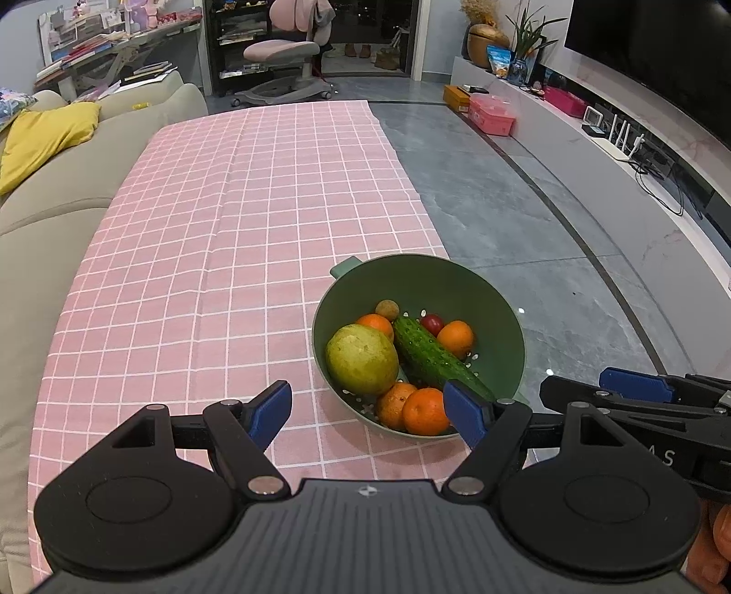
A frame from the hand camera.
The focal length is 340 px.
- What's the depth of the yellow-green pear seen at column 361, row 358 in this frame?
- 28.0 centimeters.
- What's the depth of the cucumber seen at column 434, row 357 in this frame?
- 30.8 centimeters.
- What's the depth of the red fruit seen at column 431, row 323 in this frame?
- 37.1 centimeters.
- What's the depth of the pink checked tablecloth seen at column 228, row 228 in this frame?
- 49.0 centimeters.
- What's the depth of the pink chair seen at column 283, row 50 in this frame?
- 154.9 centimeters.
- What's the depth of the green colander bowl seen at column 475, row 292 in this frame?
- 35.1 centimeters.
